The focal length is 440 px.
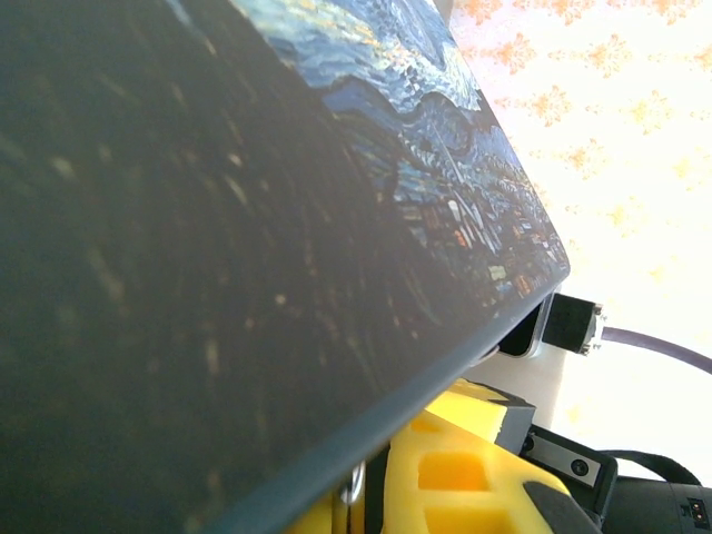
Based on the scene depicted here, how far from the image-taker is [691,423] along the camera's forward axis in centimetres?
56.2

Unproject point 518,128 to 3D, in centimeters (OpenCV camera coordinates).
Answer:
(24.7, -20.5, 63.8)

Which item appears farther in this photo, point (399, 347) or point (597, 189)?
point (597, 189)

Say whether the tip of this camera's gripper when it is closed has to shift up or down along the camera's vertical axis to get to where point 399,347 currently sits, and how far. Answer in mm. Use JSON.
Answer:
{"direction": "up", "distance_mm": 24}

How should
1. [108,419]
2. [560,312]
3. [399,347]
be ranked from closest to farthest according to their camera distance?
1. [108,419]
2. [399,347]
3. [560,312]

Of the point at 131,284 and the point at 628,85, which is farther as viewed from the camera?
the point at 628,85

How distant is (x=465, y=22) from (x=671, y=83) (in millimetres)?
296

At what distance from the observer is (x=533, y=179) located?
2.068 ft

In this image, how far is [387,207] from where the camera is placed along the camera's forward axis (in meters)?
0.069

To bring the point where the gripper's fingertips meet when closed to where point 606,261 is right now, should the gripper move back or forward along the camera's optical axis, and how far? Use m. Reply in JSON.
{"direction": "forward", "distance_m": 0.501}

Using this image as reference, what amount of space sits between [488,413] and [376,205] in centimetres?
8.0

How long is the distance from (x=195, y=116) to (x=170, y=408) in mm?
32

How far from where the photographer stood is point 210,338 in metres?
0.044

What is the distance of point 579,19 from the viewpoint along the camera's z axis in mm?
609

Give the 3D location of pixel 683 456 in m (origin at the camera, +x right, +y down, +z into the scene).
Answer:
(0.436, 0.247, 0.568)

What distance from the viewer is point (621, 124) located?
1.941 feet

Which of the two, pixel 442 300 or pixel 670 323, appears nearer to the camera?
pixel 442 300

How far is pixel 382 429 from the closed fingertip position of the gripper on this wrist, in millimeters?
40

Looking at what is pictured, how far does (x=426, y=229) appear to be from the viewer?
7.5 centimetres

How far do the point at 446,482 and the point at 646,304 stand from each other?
63.6 centimetres

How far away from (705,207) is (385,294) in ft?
2.220

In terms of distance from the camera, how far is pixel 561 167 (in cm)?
61.8

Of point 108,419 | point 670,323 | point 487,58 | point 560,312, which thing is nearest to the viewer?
point 108,419

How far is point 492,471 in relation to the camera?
0.212ft

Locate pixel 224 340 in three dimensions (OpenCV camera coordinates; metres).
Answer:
(-0.013, 0.007, 0.045)

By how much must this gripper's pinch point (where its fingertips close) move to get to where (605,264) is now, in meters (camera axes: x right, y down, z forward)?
(0.348, -0.040, 0.502)

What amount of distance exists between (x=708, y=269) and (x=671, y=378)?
0.487ft
